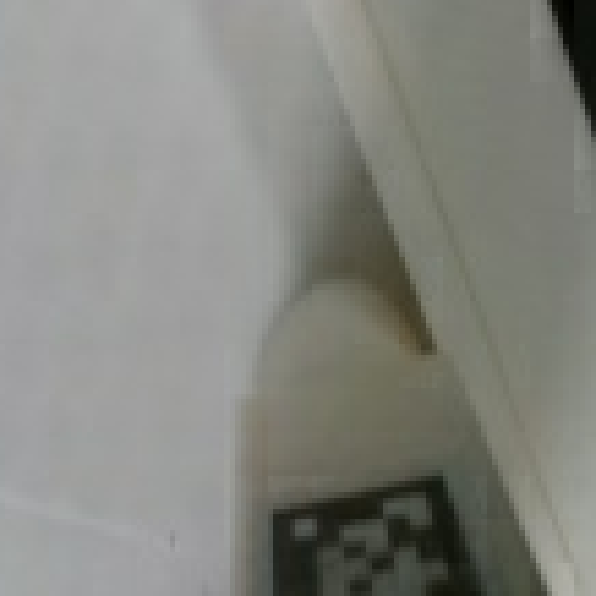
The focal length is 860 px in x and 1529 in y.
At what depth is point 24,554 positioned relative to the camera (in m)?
0.15

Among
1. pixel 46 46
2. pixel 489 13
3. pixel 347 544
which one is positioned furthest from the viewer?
pixel 46 46

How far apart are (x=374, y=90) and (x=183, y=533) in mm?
59

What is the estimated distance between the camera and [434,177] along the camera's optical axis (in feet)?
0.38

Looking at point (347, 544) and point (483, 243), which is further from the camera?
point (483, 243)

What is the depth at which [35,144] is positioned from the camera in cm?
13.8

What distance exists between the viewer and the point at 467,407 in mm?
108

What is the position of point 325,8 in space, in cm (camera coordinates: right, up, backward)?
(0.4, 2.1, -11.2)

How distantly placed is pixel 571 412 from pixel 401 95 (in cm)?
3.5

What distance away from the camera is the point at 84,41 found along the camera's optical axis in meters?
0.14

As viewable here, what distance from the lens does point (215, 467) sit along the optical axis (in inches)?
5.74

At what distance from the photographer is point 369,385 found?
0.12 meters

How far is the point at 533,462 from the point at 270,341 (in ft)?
0.14

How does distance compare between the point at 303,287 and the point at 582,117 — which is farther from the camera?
the point at 303,287

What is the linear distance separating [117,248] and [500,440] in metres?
0.06

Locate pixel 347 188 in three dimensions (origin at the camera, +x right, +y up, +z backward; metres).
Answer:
(0.008, 0.010, -0.140)

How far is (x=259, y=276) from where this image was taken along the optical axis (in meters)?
0.14

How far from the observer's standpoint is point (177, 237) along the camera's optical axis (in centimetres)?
14.0

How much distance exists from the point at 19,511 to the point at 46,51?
0.04 m

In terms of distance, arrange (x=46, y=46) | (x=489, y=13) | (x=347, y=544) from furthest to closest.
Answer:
(x=46, y=46) → (x=489, y=13) → (x=347, y=544)

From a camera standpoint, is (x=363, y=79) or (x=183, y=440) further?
(x=183, y=440)

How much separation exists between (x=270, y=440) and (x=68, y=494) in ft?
0.17

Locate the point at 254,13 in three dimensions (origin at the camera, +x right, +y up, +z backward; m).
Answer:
(-0.007, 0.025, -0.136)
